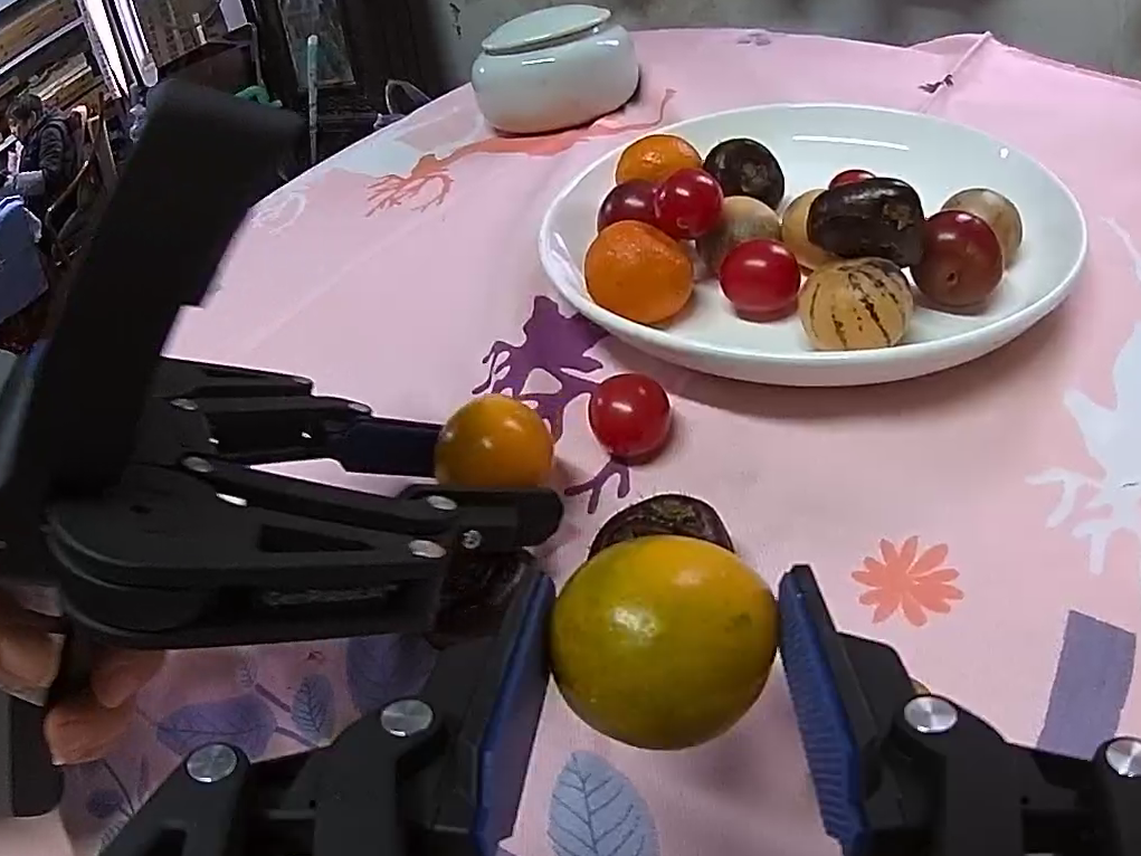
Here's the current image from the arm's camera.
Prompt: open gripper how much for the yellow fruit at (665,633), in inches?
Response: 1.5in

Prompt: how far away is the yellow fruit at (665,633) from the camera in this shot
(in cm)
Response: 10.2cm

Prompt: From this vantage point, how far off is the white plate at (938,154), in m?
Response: 0.349m

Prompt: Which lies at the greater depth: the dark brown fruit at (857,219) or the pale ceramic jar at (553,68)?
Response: the pale ceramic jar

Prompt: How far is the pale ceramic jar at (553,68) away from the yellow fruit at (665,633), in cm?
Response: 48.0cm

